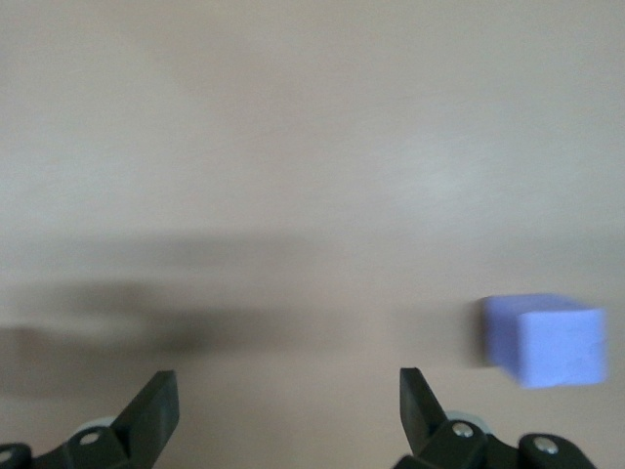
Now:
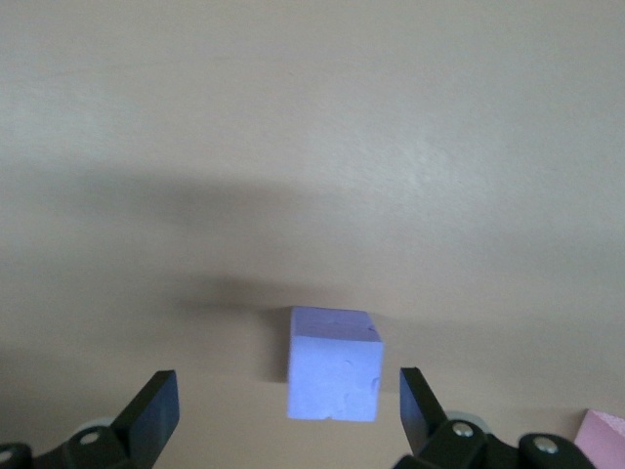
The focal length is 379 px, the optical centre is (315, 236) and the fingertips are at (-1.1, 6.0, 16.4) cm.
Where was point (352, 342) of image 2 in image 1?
[568, 313]
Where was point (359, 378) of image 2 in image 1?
[581, 344]
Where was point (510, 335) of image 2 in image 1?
out of view
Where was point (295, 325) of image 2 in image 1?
[500, 311]
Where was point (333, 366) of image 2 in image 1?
[557, 337]
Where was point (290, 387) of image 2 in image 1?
[524, 360]
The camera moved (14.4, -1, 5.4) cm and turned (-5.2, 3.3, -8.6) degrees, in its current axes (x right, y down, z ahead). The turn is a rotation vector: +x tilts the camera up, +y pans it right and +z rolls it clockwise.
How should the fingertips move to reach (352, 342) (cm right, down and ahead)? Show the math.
Match in image 1: (568, 313)
Lens distortion: small
Without the rotation = (568, 313) rotated by (5.2, -3.3, 8.6) degrees = (523, 309)
Parallax in x = 523 − 352 = 171 px
Pixels from centre = 523 − 315 = 208 px
Depth = (focal length × move right − pixels from centre × move ahead) ÷ parallax = (379 × 14.4 − 208 × 5.4) ÷ 171 = (5457.6 − 1123.2) ÷ 171 = 4334.4 ÷ 171 = 25.3 cm
Right of the camera = (x − centre x) × depth ÷ focal length = (352 − 315) × 25.3 ÷ 379 = 2.5 cm
Down from the camera = (y − centre y) × depth ÷ focal length = (342 − 236) × 25.3 ÷ 379 = 7.1 cm
Offset = (right, down, depth) − fingertips = (2.5, 7.1, 25.3) − (-1.1, 6.0, 16.4) = (3.6, 1.1, 8.9) cm
Would closing now pinch that exact spot? no
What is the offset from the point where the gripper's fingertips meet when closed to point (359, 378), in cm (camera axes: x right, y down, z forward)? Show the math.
Match in image 1: (581, 344)
Lens distortion: small
Without the rotation = (581, 344) rotated by (5.2, -3.3, 8.6) degrees = (528, 339)
Parallax in x = 528 − 359 = 169 px
Pixels from centre = 528 − 315 = 213 px
Depth = (focal length × move right − pixels from centre × move ahead) ÷ parallax = (379 × 14.4 − 213 × 5.4) ÷ 169 = (5457.6 − 1150.2) ÷ 169 = 4307.4 ÷ 169 = 25.5 cm
Right of the camera = (x − centre x) × depth ÷ focal length = (359 − 315) × 25.5 ÷ 379 = 3.0 cm
Down from the camera = (y − centre y) × depth ÷ focal length = (378 − 236) × 25.5 ÷ 379 = 9.6 cm
Offset = (right, down, depth) − fingertips = (3.0, 9.6, 25.5) − (-1.1, 6.0, 16.4) = (4.1, 3.6, 9.1) cm
Would closing now pinch that exact spot? no
